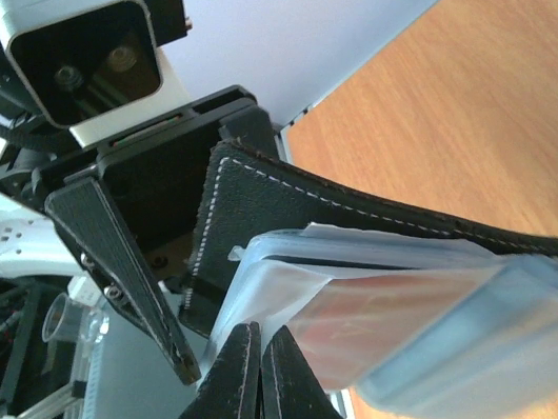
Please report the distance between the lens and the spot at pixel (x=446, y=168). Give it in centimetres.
About 41 centimetres
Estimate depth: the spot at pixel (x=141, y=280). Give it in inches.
About 5 inches
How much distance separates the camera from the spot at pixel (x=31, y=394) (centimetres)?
About 302 centimetres
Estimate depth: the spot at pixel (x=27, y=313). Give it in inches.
About 131 inches
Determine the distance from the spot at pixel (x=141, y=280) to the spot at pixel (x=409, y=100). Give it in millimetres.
About 434 millimetres
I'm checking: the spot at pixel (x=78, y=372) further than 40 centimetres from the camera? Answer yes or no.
Yes
